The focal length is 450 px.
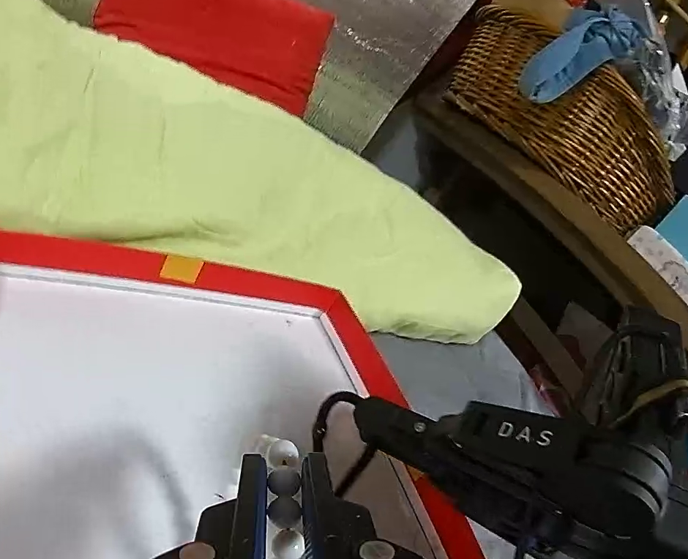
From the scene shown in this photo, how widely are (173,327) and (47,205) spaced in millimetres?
105

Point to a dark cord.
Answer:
(354, 472)

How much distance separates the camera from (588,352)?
81.8 cm

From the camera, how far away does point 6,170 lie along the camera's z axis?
0.638 feet

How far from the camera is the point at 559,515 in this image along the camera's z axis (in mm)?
126

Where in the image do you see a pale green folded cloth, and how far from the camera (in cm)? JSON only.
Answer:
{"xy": [43, 126], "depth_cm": 21.9}

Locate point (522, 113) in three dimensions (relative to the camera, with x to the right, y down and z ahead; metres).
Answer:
(0.296, -0.277, 0.659)

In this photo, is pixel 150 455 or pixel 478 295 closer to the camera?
pixel 150 455

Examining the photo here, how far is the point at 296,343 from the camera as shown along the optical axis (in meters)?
0.308

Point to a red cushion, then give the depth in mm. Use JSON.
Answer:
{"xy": [216, 28], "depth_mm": 653}

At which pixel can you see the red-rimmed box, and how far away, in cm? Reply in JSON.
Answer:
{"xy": [147, 270], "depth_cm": 25.5}

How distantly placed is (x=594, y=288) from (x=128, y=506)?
942 mm

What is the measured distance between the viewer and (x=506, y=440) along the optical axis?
0.143m

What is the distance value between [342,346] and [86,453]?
205 millimetres

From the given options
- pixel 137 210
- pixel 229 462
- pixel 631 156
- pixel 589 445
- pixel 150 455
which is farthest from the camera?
pixel 631 156

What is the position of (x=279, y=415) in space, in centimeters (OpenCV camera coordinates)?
(-3.6, 7.7, 24.6)

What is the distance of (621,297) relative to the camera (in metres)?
0.548

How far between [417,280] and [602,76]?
50.3cm

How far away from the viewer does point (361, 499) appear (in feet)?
0.763

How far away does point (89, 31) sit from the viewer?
0.444 m

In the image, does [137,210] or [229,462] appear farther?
[137,210]
